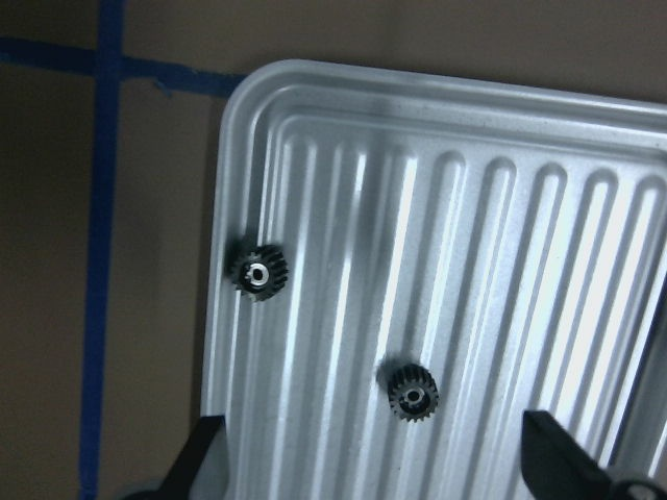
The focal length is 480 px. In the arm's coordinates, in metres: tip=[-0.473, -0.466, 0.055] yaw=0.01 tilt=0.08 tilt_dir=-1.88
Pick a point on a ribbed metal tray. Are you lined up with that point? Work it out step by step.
Ribbed metal tray: at (469, 228)
Spot straight below the gripper: (365, 356)
Gap right in the picture ~ 0.044 m
Gap up in the picture ~ 0.057 m
Picture right, in the arm's axes = (cos(yaw), sin(yaw)) = (cos(0.01), sin(0.01)) = (1.000, 0.010)
Picture up, in the arm's axes = (-sin(yaw), cos(yaw)) = (-0.010, 1.000)
Move = gap right * picture right + gap up * picture up = 0.044 * (1.000, 0.010) + 0.057 * (-0.010, 1.000) = (0.043, 0.057) m
New position = tip + move = (-0.473, -0.466) + (0.043, 0.057) = (-0.430, -0.409) m
Distance to move = sqrt(0.043**2 + 0.057**2) = 0.071 m
Lined up (within 0.02 m)? 0.071 >= 0.02, so no
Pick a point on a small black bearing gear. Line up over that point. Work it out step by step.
Small black bearing gear: at (413, 391)
Spot straight below the gripper: (365, 356)
Gap right in the picture ~ 0.021 m
Gap up in the picture ~ -0.014 m
Picture right, in the arm's axes = (cos(yaw), sin(yaw)) = (cos(0.01), sin(0.01)) = (1.000, 0.010)
Picture up, in the arm's axes = (-sin(yaw), cos(yaw)) = (-0.010, 1.000)
Move = gap right * picture right + gap up * picture up = 0.021 * (1.000, 0.010) + (-0.014) * (-0.010, 1.000) = (0.021, -0.014) m
New position = tip + move = (-0.473, -0.466) + (0.021, -0.014) = (-0.452, -0.480) m
Distance to move = sqrt(0.021**2 + (-0.014)**2) = 0.025 m
Lined up to begin with (within 0.02 m)? 0.025 >= 0.02, so no
